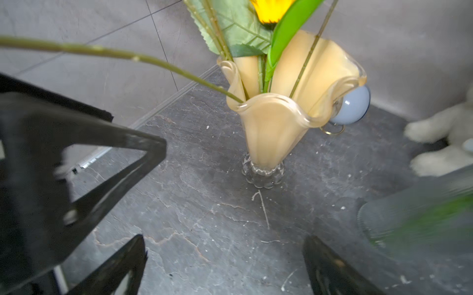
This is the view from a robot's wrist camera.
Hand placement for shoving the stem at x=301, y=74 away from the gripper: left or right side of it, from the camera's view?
left
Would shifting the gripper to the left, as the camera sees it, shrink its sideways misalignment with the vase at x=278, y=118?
no
